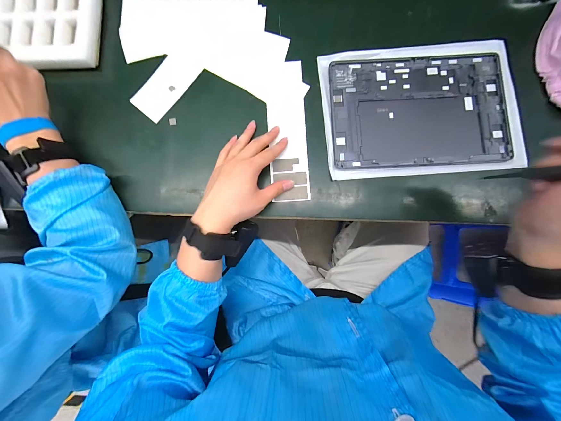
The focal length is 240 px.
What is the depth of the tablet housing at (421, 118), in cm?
35.9
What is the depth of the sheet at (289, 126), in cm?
37.0
